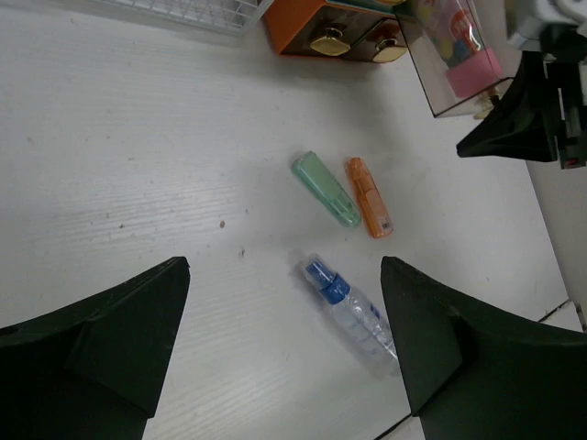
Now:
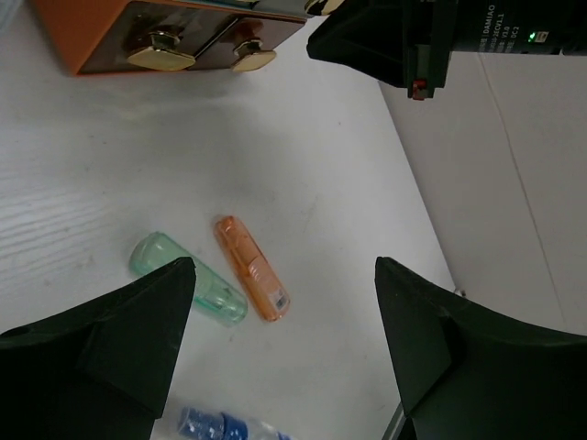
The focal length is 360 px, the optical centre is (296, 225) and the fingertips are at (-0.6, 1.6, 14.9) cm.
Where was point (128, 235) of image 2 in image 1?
[294, 150]
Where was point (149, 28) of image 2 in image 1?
[326, 25]
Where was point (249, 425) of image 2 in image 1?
[351, 288]
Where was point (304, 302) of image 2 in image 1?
[404, 235]
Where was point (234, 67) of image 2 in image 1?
[374, 57]
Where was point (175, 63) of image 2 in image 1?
[336, 49]
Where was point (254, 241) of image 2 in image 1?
[372, 179]
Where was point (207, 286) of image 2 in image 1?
[336, 194]
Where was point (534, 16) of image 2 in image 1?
out of view
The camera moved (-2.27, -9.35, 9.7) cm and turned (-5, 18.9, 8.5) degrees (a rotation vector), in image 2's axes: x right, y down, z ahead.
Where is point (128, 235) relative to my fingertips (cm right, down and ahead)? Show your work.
In image 1: (294, 150)
Lens distortion: small
Corrected for the turn = (294, 150) rotated by (5, -18.9, -8.5) degrees = (154, 121)
Parallax in y = 121 - 235 = -114 px
Pixels from centre = 121 - 225 = -104 px
Depth = (focal length × move down - pixels from centre × move ahead) / parallax = (360 × (-9.35) - (-104) × 9.7) / (-114) = (-3366 - (-1008.8)) / (-114) = -2357.2 / (-114) = 20.7 cm
Right of the camera = (x - centre x) × depth / focal length = (128 - 296) × 20.7 / 360 = -9.7 cm
Down from the camera = (y - centre y) × depth / focal length = (235 - 225) × 20.7 / 360 = 0.6 cm
From the fingertips = (right, down, depth) - fingertips = (-9.7, 0.6, 20.7) - (-0.6, 1.6, 14.9) = (-9.1, -1.0, 5.8) cm
Between the fingers? no
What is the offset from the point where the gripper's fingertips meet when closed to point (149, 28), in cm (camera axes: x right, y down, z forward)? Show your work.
In image 1: (326, 25)
Lens distortion: small
Corrected for the turn = (326, 25) rotated by (5, -18.9, -8.5) degrees = (168, -22)
Parallax in y = -22 - 28 = -50 px
Pixels from centre = -22 - 225 = -247 px
Depth = (focal length × move down - pixels from centre × move ahead) / parallax = (360 × (-9.35) - (-247) × 9.7) / (-50) = (-3366 - (-2395.9)) / (-50) = -970.1 / (-50) = 19.4 cm
Right of the camera = (x - centre x) × depth / focal length = (149 - 296) × 19.4 / 360 = -7.9 cm
Down from the camera = (y - centre y) × depth / focal length = (28 - 225) × 19.4 / 360 = -10.6 cm
From the fingertips = (right, down, depth) - fingertips = (-7.9, -10.6, 19.4) - (-0.6, 1.6, 14.9) = (-7.3, -12.2, 4.5) cm
Between the fingers? no
